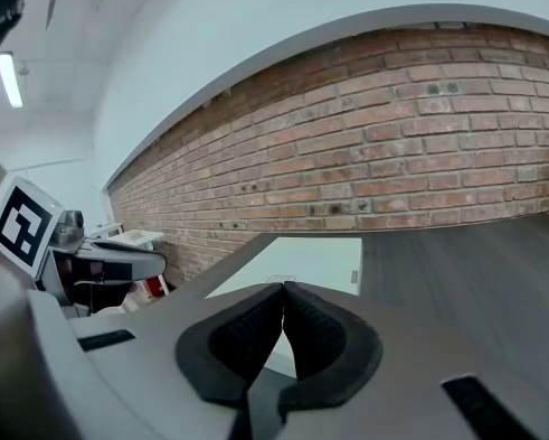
How much greater is the camera distance to point (283, 130) than to point (334, 134)?
Answer: around 3.3 inches
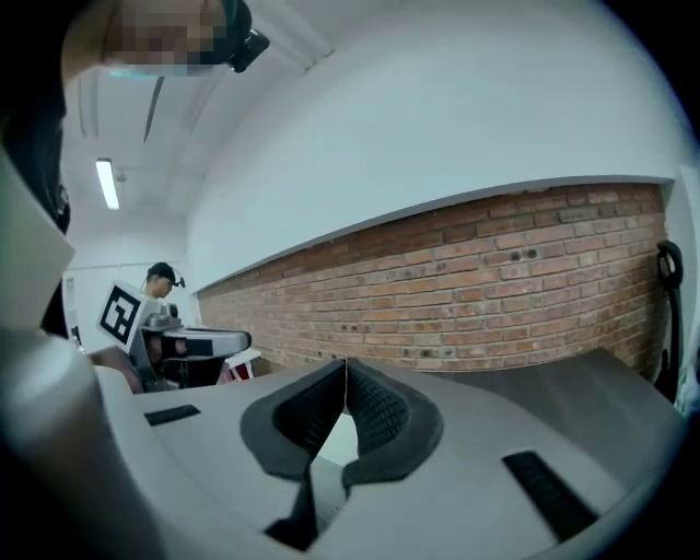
How much greater is the camera distance to point (326, 200) than to point (477, 146)?
Answer: around 12.6 inches
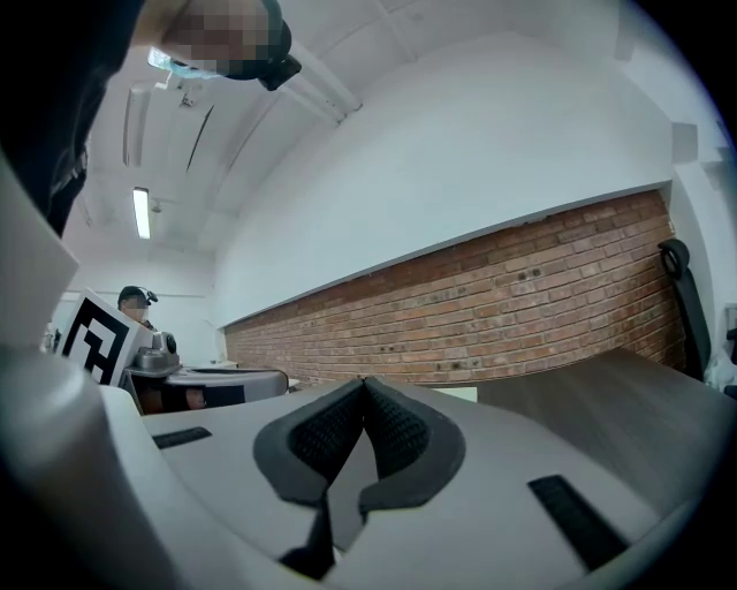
How much greater is the camera distance to point (259, 287) than to point (423, 187)?
Answer: around 34.4 inches
